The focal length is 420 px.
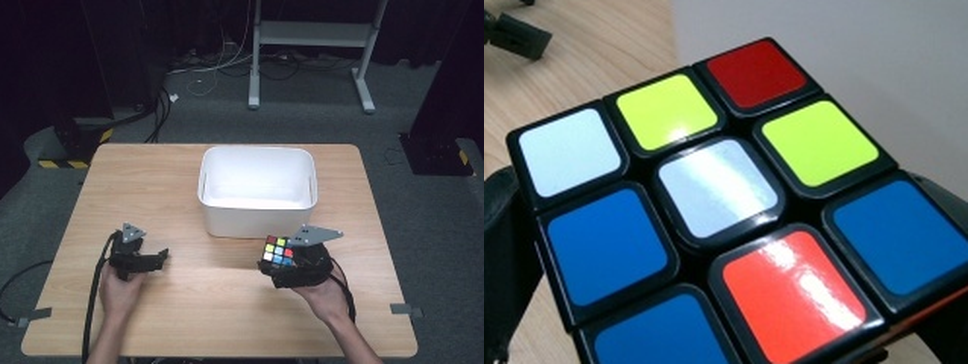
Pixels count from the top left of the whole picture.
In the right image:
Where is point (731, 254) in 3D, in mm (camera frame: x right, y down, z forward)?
(1, 12, 69)

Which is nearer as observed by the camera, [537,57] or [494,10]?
[537,57]

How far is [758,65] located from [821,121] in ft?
0.062

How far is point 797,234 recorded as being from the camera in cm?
7.2

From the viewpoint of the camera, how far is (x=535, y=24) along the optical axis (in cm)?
33.6

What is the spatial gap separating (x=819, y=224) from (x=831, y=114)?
0.078 feet

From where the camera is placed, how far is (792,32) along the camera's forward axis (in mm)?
172

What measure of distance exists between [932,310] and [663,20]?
0.316 meters

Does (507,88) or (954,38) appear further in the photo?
(507,88)

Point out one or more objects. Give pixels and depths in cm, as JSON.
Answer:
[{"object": "cube", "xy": [712, 222], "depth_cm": 7.2}]

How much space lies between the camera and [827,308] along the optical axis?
6.6 cm

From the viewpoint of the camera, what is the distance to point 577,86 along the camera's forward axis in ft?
0.957

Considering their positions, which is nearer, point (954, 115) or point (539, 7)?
point (954, 115)

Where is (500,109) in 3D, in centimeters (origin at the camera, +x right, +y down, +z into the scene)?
(-15.8, -5.1, 27.7)

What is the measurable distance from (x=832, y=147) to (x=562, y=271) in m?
0.053

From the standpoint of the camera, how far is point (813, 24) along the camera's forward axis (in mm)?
161

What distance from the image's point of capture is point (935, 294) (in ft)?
0.225

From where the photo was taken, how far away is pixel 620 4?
0.349m
